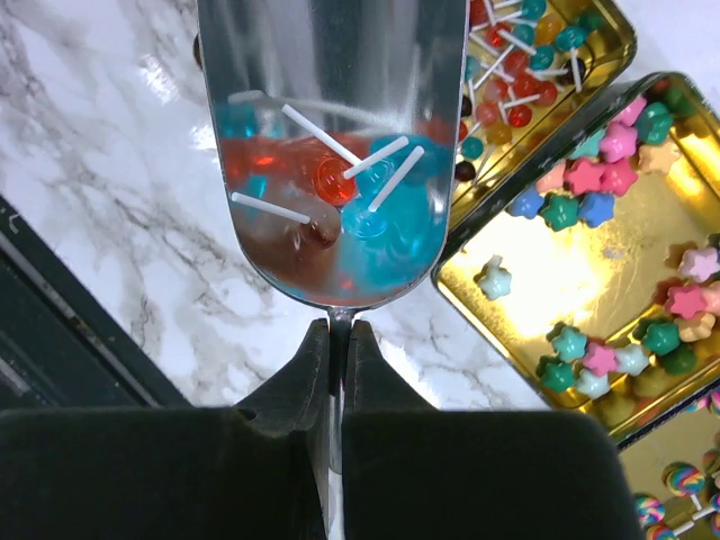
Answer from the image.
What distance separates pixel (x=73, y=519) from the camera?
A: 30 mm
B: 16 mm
A
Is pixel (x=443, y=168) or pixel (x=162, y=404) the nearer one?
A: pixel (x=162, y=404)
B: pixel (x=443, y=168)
B
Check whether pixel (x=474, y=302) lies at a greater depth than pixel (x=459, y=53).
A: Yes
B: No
A
